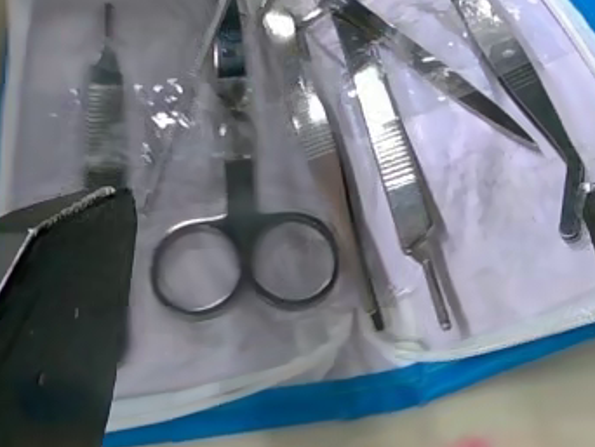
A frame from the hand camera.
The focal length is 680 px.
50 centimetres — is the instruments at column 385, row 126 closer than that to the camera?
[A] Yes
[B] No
A
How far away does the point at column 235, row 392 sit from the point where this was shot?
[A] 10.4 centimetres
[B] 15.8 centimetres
B
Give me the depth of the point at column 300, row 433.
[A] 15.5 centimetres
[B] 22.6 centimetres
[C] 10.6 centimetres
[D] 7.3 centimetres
A
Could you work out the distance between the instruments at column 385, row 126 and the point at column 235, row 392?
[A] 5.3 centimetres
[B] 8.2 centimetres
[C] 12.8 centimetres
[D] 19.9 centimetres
B
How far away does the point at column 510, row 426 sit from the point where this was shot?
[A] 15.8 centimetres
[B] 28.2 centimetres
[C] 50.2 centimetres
A
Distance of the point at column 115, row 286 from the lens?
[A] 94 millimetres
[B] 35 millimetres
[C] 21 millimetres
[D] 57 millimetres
A
